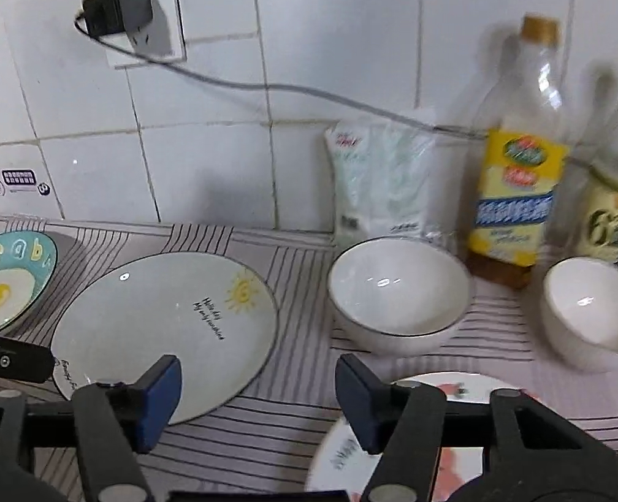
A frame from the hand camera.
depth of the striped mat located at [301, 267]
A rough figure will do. 49 centimeters
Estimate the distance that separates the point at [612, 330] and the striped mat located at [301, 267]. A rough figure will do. 34 centimeters
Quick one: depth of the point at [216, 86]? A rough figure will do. 44 centimeters
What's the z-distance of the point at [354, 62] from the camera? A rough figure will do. 42 centimeters
